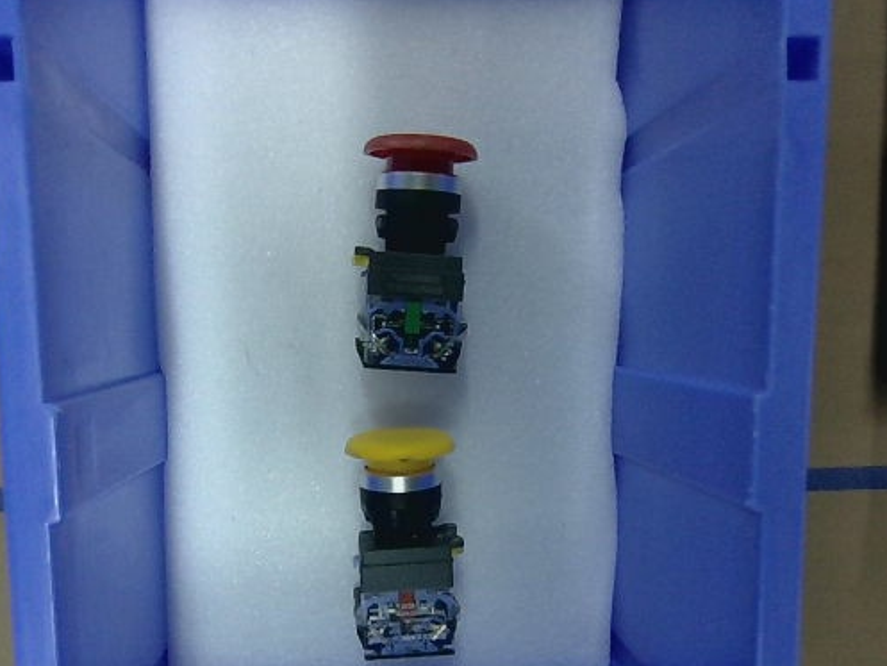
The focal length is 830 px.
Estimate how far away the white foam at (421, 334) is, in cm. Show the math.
Physical size ≈ 16.8 cm
Opposite edges: (161, 342), (616, 329)
Size in pixels = sqrt((616 - 161)^2 + (342 - 329)^2) = 455 px
Distance = focal length * physical size / size in pixels = 830 * 16.8 / 455 = 30.6 cm
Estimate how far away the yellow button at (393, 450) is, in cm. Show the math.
Physical size ≈ 3.7 cm
Opposite edges: (345, 450), (452, 450)
Size in pixels = 452 - 345 = 107 px
Distance = focal length * physical size / size in pixels = 830 * 3.7 / 107 = 28.7 cm
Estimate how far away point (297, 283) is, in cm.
30.2
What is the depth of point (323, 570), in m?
0.315
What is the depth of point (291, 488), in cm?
31.1
